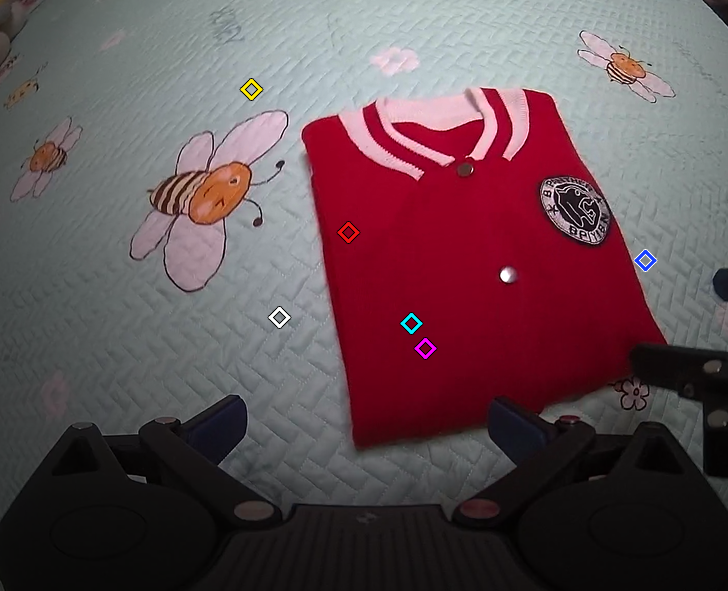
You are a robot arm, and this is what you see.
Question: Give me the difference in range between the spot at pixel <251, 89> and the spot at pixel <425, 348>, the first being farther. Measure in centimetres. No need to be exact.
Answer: 13

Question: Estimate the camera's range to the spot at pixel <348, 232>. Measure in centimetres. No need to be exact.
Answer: 26

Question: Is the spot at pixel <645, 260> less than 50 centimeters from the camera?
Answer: yes

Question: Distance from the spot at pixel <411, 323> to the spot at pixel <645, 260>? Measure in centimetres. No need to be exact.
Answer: 24

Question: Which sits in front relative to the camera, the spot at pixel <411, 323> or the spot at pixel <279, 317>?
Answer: spot at pixel <411, 323>

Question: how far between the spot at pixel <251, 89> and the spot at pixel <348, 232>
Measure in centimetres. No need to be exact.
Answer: 24

